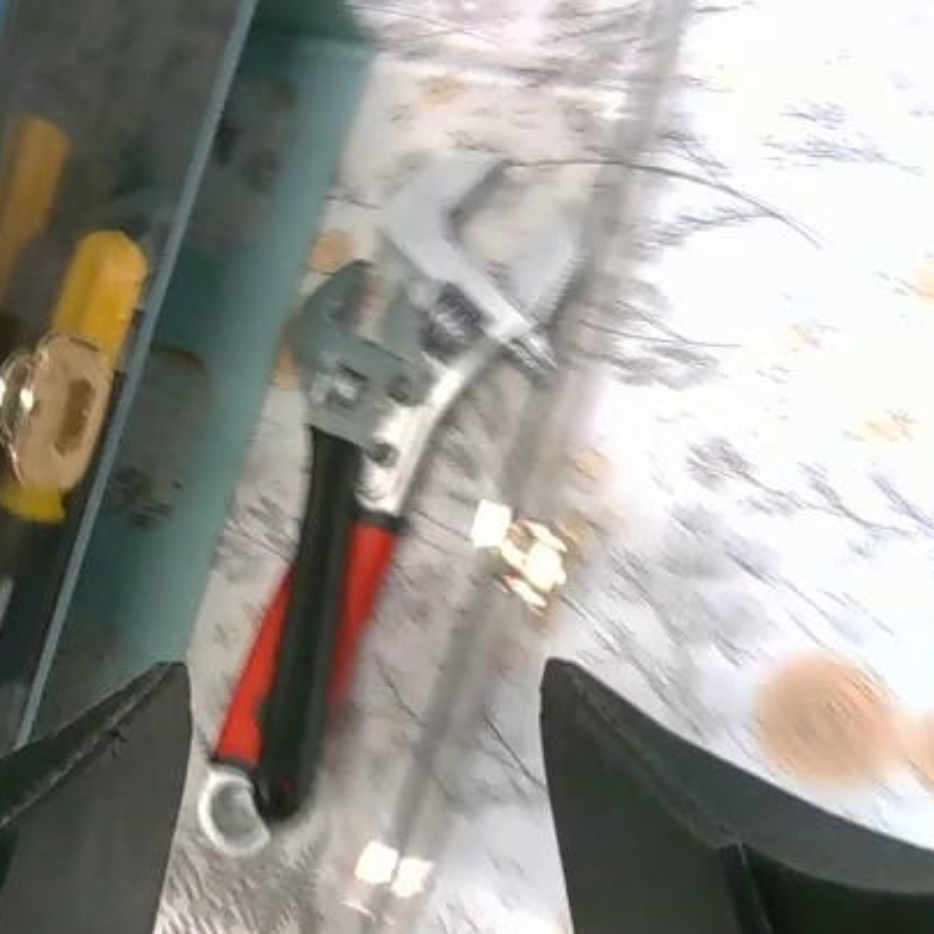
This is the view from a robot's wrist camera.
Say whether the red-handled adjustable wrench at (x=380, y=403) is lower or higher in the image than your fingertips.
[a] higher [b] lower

a

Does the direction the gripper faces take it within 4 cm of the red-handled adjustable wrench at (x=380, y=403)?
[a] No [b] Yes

a

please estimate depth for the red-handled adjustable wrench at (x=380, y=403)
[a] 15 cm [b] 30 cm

b

